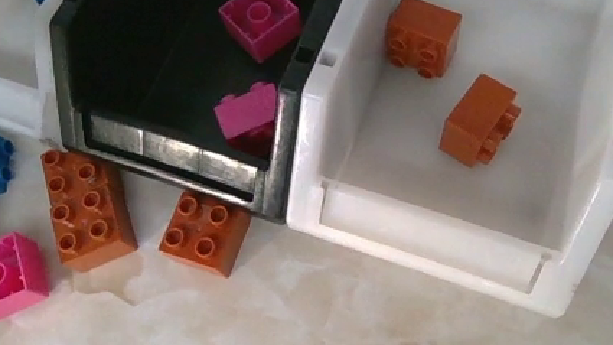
Q1. As seen in the frame, should the orange-brown brick at pixel 423,31 be carried up or down to reach the orange brick at pixel 204,236?
(A) down
(B) up
A1. A

Q2. Does the width of the orange brick at pixel 204,236 exceed 2 centimetres?
(A) Yes
(B) No
A2. A

Q3. Which horizontal direction does the orange-brown brick at pixel 423,31 take toward the magenta-pink lego at pixel 2,274 in this image, right or left?
(A) left
(B) right
A3. A

